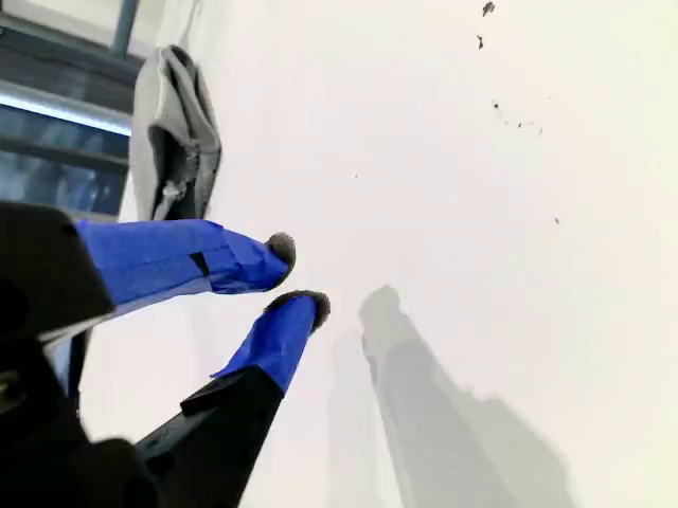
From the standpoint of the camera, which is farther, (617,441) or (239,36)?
(239,36)

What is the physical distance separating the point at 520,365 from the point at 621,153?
0.165 feet

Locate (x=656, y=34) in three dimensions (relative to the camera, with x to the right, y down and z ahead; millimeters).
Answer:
(62, -43, 94)

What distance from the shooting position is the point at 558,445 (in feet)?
0.331

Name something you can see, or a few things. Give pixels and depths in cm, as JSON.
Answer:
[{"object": "towel", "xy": [174, 127], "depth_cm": 32.6}]

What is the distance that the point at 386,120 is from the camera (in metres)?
0.166

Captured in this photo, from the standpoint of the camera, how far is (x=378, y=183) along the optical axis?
6.48 inches

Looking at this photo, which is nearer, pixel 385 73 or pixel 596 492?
pixel 596 492

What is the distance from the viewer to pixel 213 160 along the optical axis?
0.325 metres

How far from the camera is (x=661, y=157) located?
3.57 inches

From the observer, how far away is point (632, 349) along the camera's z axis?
0.299ft

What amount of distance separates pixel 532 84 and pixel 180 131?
0.870ft

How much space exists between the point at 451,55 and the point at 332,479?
144 millimetres

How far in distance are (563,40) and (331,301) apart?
11.2 cm

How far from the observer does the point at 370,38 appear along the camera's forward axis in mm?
181

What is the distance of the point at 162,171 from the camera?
341 millimetres

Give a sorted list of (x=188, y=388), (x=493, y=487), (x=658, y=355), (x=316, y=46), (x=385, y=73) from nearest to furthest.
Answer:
(x=658, y=355), (x=493, y=487), (x=385, y=73), (x=316, y=46), (x=188, y=388)

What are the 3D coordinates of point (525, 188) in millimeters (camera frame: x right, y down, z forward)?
(44, -15, 115)
